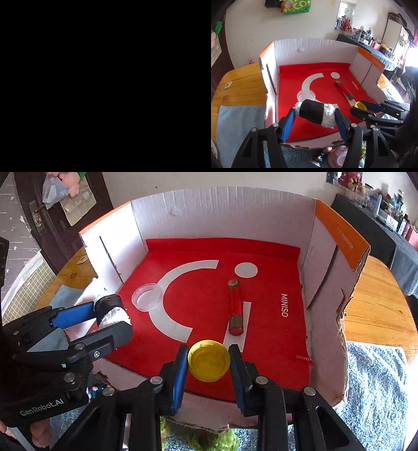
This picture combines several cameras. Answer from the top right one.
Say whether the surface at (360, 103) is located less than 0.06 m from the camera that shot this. No.
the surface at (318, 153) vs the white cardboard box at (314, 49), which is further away The white cardboard box at (314, 49).
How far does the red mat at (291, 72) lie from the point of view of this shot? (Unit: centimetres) About 24.0 cm.
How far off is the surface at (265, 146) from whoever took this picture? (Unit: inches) About 4.0 in.
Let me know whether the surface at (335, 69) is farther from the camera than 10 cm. Yes.
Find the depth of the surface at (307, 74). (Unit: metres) About 0.246 m.
